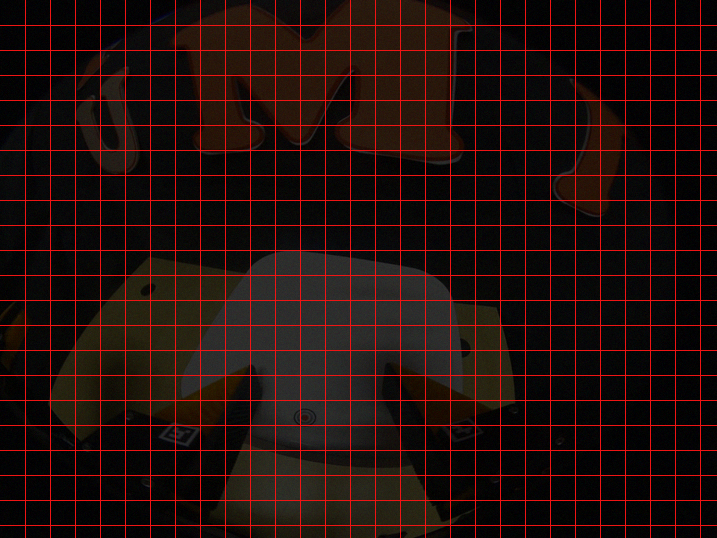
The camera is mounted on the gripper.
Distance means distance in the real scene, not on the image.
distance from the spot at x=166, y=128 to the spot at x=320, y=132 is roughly 241 mm
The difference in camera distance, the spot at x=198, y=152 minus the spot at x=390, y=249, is -151 mm.
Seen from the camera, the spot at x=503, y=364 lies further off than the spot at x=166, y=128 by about 231 mm.
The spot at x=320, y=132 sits 231 mm from the camera.
